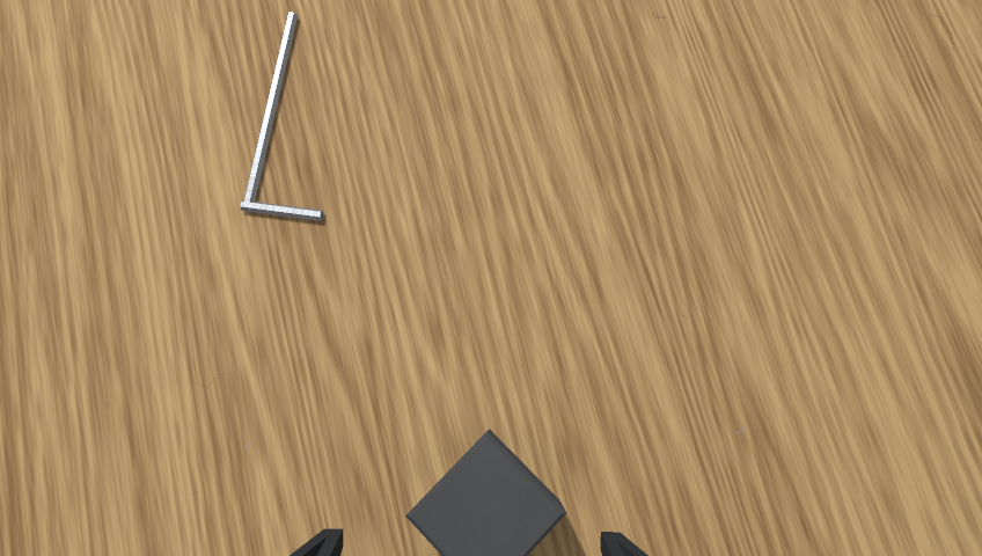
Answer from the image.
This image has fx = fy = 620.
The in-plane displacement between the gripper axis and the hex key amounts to 6.5 centimetres left and 9.6 centimetres up.
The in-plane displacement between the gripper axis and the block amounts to 0.3 centimetres right and 0.6 centimetres up.
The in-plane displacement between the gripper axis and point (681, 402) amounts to 5.9 centimetres right and 2.1 centimetres up.
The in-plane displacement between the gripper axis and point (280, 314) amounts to 5.7 centimetres left and 4.4 centimetres up.
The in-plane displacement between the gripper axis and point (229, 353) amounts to 7.2 centimetres left and 3.3 centimetres up.
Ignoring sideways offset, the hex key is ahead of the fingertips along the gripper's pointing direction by 6.5 centimetres.
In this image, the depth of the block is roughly 15.1 centimetres.
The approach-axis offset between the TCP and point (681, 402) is 3.3 centimetres.
